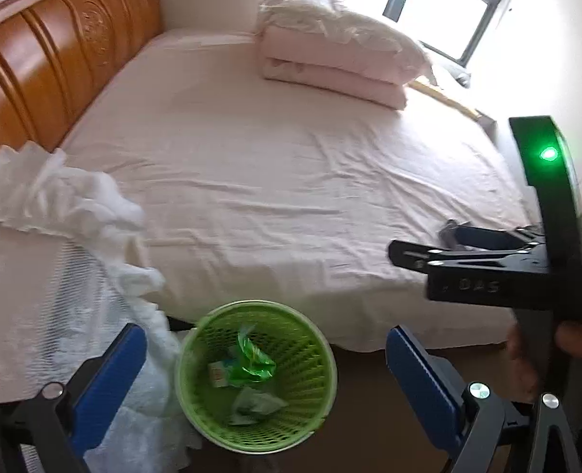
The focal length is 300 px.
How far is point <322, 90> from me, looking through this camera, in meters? 1.099
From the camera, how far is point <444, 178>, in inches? 38.3
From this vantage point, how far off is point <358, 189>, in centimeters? 79.8
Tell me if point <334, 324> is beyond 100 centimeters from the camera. No
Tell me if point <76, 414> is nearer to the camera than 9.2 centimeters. Yes
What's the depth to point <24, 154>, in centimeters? 21.2
